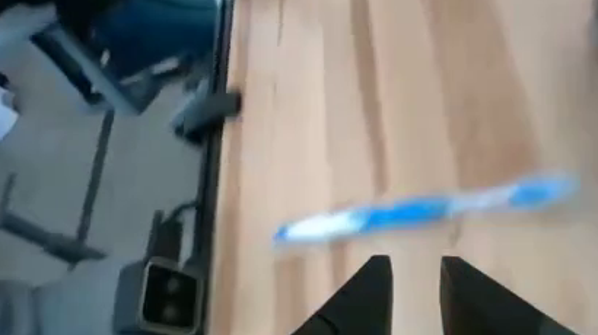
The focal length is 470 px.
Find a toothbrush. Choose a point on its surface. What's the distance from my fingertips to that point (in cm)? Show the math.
Where the fingertips would meet: at (416, 274), depth ≈ 10.9 cm
Toothbrush: at (531, 192), depth ≈ 25.4 cm
Ahead = object depth - fingertip depth = 25.4 - 10.9 = 14.5 cm
Right of the fingertips ≈ 7.6 cm
Down from the fingertips ≈ -1.9 cm
Distance = √(ahead² + right² + down²) = √(14.5² + 7.6² + (-1.9)²) = 16.5 cm
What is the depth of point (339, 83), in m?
0.353
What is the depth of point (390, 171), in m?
0.302
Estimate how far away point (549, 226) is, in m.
0.243
